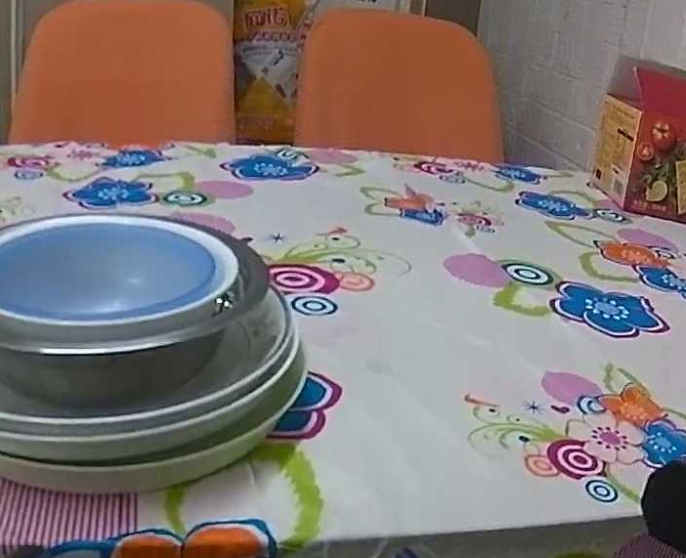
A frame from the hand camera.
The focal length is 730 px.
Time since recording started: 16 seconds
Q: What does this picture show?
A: It shows a stack of dishes on a table with a bright floral tablecloth, with two orange chairs behind it.
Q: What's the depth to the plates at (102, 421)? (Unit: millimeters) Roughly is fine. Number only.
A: 228
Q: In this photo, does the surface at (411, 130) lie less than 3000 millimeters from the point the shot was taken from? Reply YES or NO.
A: YES
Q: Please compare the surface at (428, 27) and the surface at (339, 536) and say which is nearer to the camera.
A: surface at (339, 536)
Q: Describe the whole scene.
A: A table is covered with a white cloth printed with colorful flowers and circles, and a stack of bowls and plates sits on its left side. Two orange chairs stand on the far side, with a yellow bag visible between them. A box with pictures of tomatoes on it is at the right, near a white wall.
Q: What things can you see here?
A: There is a stack of bowls and plates, a table with a floral tablecloth, two orange chairs, a printed box and a yellow bag.
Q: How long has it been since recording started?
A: It has been 16 seconds since recording started.
